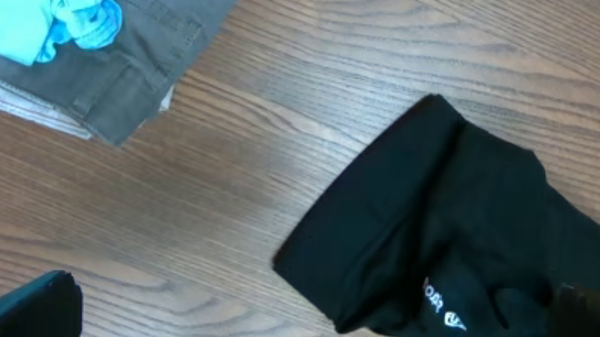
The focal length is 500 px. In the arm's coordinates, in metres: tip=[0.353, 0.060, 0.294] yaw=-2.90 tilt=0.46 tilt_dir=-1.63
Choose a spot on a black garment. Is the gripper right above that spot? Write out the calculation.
Black garment: pixel (435, 246)
Going straight down, the gripper lands at: (262, 159)
Gap right in the picture ~ 0.142 m
Gap up in the picture ~ -0.072 m
Picture right, in the arm's axes = (cos(yaw), sin(yaw)) = (cos(-2.90), sin(-2.90)) = (-0.971, -0.239)
Picture up, in the arm's axes = (-sin(yaw), cos(yaw)) = (0.239, -0.971)
Move = gap right * picture right + gap up * picture up = 0.142 * (-0.971, -0.239) + (-0.072) * (0.239, -0.971) = (-0.155, 0.036) m
Target = tip + move = (0.353, 0.060) + (-0.155, 0.036) = (0.198, 0.096) m
Distance to move = sqrt((-0.155)**2 + 0.036**2) = 0.159 m
Lined up (within 0.02 m)? 0.159 >= 0.02, so no
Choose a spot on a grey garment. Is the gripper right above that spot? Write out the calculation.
Grey garment: pixel (105, 85)
Going straight down, the gripper lands at: (262, 159)
Gap right in the picture ~ -0.098 m
Gap up in the picture ~ 0.052 m
Picture right, in the arm's axes = (cos(yaw), sin(yaw)) = (cos(-2.90), sin(-2.90)) = (-0.971, -0.239)
Picture up, in the arm's axes = (-sin(yaw), cos(yaw)) = (0.239, -0.971)
Move = gap right * picture right + gap up * picture up = -0.098 * (-0.971, -0.239) + 0.052 * (0.239, -0.971) = (0.108, -0.027) m
Target = tip + move = (0.353, 0.060) + (0.108, -0.027) = (0.461, 0.033) m
Distance to move = sqrt(0.108**2 + (-0.027)**2) = 0.111 m
Lined up (within 0.02 m)? 0.111 >= 0.02, so no
